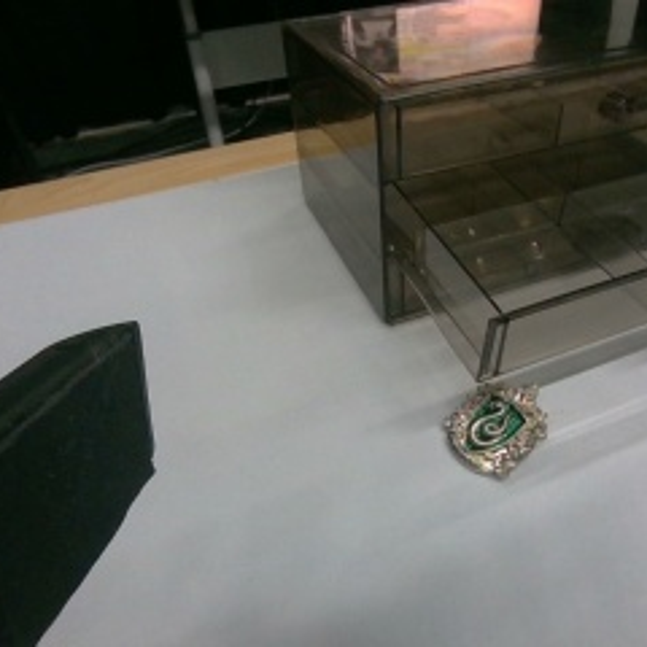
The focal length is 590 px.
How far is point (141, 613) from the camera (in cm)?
17.9
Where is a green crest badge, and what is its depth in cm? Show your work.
Pixel: (497, 427)
Endpoints: (465, 459), (535, 389)
Apparent size = sqrt((535 - 465)^2 + (459 - 389)^2) = 99 px
Actual size ≈ 3.8 cm
Depth = focal length * actual size / apparent size = 590 * 3.8 / 99 = 22.6 cm
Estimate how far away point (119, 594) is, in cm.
18.3
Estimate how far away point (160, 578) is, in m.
0.19
